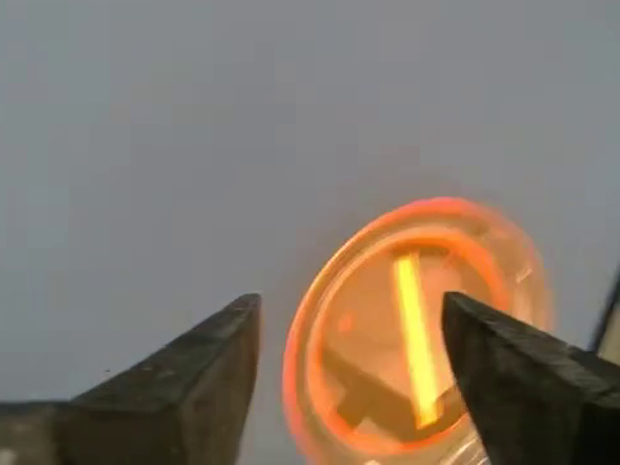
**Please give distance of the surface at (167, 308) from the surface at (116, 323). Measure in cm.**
About 2.2 centimeters, straight-line.

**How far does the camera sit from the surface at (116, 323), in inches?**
It's about 7.2 inches away.

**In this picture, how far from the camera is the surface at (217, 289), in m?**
Roughly 0.196 meters.

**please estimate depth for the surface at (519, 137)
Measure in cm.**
It's roughly 23.8 centimeters from the lens.

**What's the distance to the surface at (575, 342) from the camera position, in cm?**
Roughly 28.9 centimeters from the viewpoint.

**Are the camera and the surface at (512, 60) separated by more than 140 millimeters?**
yep

